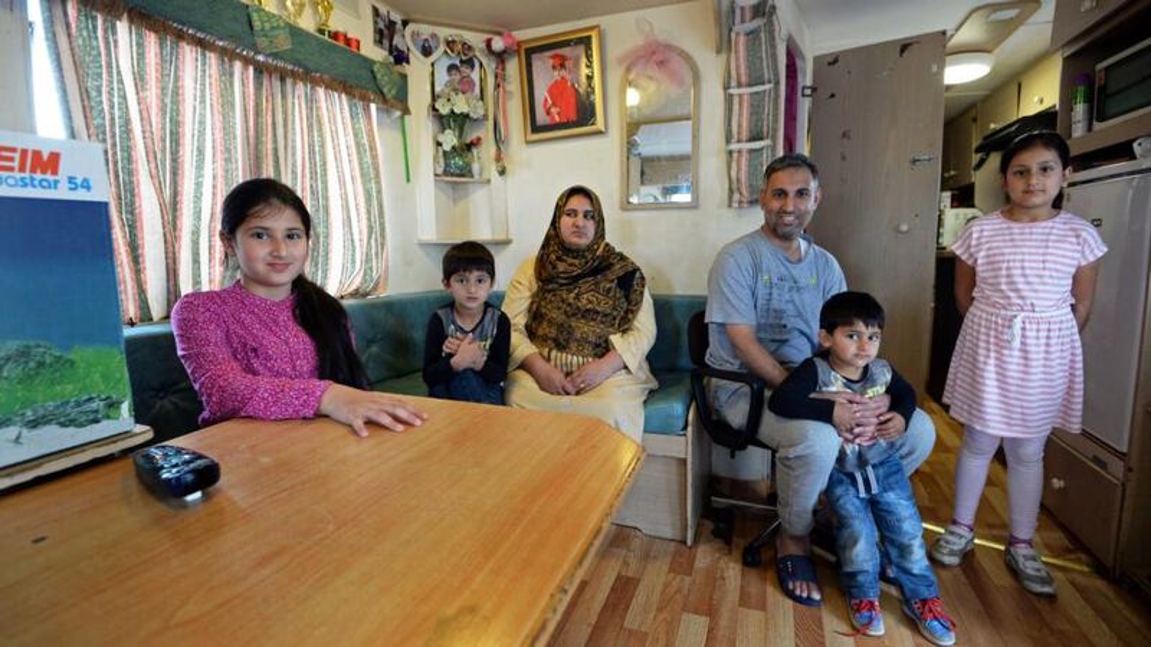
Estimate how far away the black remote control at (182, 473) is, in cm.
52.3
